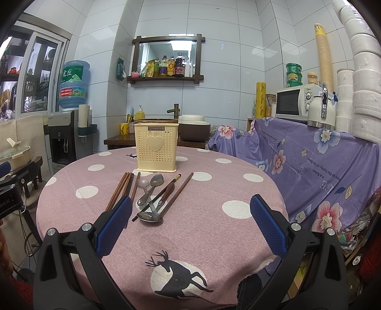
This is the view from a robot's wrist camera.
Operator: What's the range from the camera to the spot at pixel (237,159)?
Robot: Maybe 663 millimeters.
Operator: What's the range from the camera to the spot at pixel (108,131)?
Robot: Maybe 1085 millimeters.
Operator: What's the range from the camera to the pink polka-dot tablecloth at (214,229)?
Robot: Maybe 234 millimeters.
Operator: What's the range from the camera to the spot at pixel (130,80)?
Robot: Maybe 1279 millimeters.
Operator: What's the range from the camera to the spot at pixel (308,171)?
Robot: Maybe 522 millimeters.
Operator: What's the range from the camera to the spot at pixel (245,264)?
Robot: Maybe 152 millimeters.
